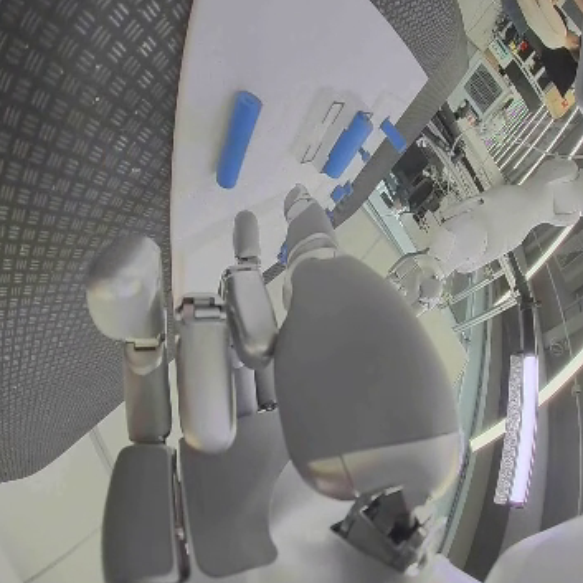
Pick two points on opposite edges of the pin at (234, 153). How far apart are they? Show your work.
Actual span ≈ 4.8 cm
Endpoints: (226, 186), (249, 93)
Span in the image = √((249 − 226)² + (186 − 93)²) = 96 px
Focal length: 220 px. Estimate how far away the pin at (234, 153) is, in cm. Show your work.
Depth = focal length × actual span ÷ span in the image = 220 × 4.8 ÷ 96 = 11.0 cm
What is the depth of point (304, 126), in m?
0.168
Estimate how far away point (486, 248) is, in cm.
30.7
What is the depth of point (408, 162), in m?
1.574
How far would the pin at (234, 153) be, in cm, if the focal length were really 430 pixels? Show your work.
Depth = focal length × actual span ÷ span in the image = 430 × 4.8 ÷ 96 = 21.5 cm
